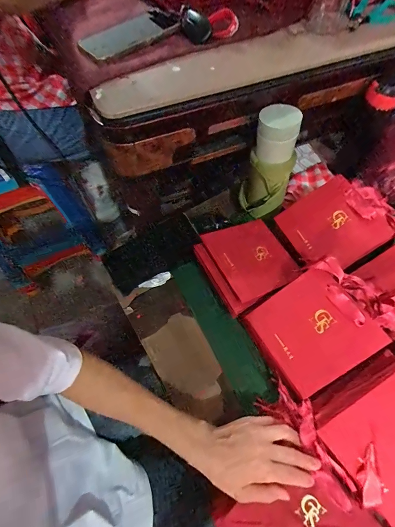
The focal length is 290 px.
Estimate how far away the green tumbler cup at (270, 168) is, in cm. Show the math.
Opposite edges: (285, 104), (255, 219)
Physical size ≈ 22.0 cm
Apparent size = √((285 - 255)² + (219 - 104)²) = 119 px
Distance from the camera = focal length × physical size / apparent size = 290 × 22.0 / 119 = 53.6 cm
